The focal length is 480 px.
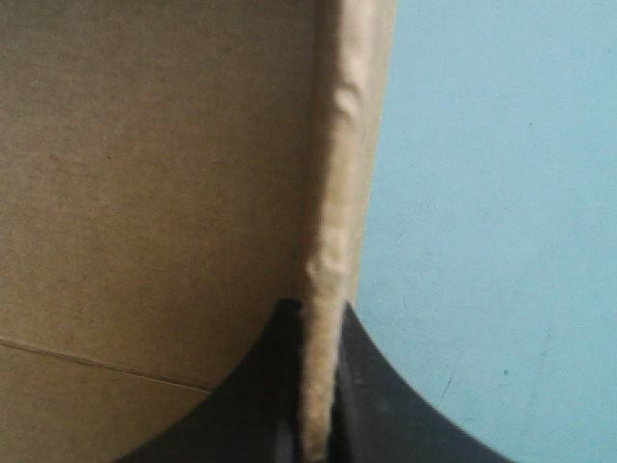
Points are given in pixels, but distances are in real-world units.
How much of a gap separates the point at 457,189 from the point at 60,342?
9.60 inches

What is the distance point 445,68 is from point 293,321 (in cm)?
27.4

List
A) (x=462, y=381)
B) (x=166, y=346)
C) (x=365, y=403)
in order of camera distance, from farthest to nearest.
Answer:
(x=462, y=381), (x=166, y=346), (x=365, y=403)

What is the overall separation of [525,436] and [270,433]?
0.29 meters

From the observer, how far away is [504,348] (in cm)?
30.4

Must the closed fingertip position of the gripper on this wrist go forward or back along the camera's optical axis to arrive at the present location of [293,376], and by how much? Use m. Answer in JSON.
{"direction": "back", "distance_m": 0.038}

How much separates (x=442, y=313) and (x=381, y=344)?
0.146 feet

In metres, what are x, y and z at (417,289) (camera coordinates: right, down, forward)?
(0.071, 0.052, 0.307)

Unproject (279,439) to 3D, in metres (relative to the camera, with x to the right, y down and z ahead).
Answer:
(-0.004, 0.031, 0.064)

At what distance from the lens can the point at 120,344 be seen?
0.19 meters

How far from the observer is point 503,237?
313mm

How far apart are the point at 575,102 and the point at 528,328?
0.510 feet

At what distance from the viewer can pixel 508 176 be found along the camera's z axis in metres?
0.32

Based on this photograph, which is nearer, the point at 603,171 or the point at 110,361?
the point at 110,361

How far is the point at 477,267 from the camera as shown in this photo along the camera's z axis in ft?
1.02

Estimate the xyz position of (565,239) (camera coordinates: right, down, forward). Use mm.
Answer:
(168, 20, 314)

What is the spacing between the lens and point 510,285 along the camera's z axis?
0.31 meters

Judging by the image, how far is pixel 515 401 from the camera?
0.30 metres

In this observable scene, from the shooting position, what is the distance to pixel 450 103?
1.069 ft

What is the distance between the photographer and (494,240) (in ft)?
1.03

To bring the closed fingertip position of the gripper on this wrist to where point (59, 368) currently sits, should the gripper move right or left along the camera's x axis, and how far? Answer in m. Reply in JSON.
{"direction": "left", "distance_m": 0.101}

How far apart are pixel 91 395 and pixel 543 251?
10.73 inches

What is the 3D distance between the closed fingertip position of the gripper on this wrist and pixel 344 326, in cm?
2.3

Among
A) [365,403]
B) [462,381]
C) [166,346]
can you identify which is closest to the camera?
[365,403]

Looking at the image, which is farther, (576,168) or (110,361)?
(576,168)

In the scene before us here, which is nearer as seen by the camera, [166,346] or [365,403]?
[365,403]

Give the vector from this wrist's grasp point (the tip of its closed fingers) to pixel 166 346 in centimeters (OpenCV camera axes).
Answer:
(-5.8, 2.3, 7.0)
